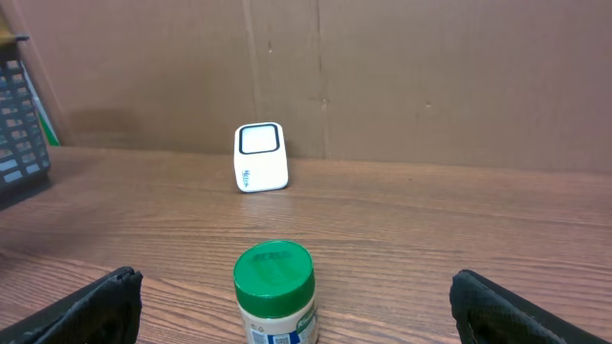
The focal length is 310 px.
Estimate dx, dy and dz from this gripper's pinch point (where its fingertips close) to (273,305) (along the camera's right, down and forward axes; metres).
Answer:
(-0.021, 0.063, 0.131)

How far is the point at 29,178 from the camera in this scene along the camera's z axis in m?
0.578

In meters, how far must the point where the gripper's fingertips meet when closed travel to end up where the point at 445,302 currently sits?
0.273

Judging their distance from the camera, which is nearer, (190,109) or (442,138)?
(442,138)

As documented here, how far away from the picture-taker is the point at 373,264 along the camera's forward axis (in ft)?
1.192

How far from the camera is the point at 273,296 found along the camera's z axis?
0.735ft

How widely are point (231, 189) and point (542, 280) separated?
0.456 meters

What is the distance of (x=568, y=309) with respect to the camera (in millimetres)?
290

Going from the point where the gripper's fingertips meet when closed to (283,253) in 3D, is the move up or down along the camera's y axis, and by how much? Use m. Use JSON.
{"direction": "down", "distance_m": 0.037}

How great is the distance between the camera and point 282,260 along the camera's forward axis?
0.258m

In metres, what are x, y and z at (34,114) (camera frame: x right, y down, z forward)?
(-0.503, -0.106, 0.575)

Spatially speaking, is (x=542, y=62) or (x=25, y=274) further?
(x=542, y=62)

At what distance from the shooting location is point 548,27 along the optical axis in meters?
0.455

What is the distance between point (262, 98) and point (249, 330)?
1.610 feet

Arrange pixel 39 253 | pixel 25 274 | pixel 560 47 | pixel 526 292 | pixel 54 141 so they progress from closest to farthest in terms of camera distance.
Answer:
1. pixel 526 292
2. pixel 25 274
3. pixel 39 253
4. pixel 560 47
5. pixel 54 141

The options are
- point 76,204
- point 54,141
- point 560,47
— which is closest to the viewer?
point 560,47

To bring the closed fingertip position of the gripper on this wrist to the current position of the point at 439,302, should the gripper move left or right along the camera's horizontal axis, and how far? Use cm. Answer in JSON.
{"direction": "right", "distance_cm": 13.6}

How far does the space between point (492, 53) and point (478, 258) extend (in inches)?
13.11

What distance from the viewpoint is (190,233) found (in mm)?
445

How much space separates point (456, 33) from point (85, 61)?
0.822 meters

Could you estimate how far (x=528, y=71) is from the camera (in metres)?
0.487

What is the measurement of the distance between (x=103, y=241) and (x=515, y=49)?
68.5 centimetres

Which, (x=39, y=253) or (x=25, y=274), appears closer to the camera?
(x=25, y=274)

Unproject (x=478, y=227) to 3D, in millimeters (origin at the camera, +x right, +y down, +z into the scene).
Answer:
(233, 76, 409)

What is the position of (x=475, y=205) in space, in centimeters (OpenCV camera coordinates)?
(25.5, 5.2, 45.6)

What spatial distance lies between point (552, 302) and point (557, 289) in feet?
0.073

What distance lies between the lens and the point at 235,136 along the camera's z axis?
0.574m
